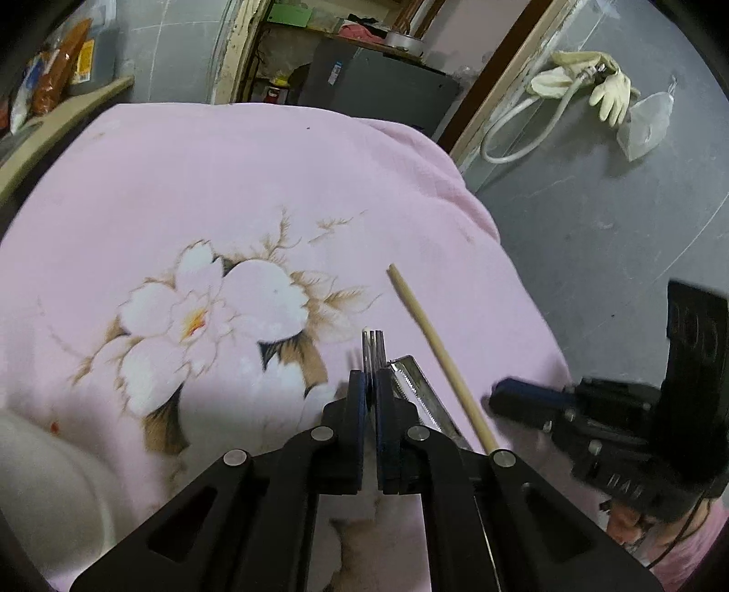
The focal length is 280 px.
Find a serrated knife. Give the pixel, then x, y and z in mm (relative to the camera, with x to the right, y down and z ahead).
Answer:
[422, 387], at (28, 41, 136)

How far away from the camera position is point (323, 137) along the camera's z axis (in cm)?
25.5

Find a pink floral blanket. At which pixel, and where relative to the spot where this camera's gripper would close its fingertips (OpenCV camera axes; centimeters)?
[228, 173], offset (-10.4, -13.6, 4.6)

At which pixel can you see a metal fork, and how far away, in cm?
(374, 343), 14.1 cm

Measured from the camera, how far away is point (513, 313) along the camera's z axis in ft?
0.706

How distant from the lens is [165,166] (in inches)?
6.11

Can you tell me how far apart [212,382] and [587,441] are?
0.174 m

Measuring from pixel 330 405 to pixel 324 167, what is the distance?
0.207 metres

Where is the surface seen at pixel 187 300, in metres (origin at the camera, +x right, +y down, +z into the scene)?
(-0.088, -0.003, 0.118)

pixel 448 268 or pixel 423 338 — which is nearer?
pixel 423 338

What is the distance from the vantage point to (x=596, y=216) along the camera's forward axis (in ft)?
1.659

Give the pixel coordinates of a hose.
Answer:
(573, 89)

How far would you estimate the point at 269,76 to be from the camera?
119.3cm

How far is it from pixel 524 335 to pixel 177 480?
24.8cm

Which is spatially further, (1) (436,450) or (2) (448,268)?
(2) (448,268)

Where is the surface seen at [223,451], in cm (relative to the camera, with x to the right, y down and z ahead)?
(-5.6, 5.7, 8.9)

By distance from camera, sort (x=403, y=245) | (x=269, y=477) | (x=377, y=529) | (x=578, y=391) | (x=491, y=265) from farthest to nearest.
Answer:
(x=491, y=265) → (x=403, y=245) → (x=578, y=391) → (x=377, y=529) → (x=269, y=477)

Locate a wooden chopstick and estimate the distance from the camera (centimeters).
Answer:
[428,337], 16.8 centimeters

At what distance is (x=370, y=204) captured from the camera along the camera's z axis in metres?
0.223

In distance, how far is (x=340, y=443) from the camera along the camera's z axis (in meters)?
0.078

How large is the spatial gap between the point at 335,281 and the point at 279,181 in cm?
9.8

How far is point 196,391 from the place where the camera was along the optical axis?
9.8cm
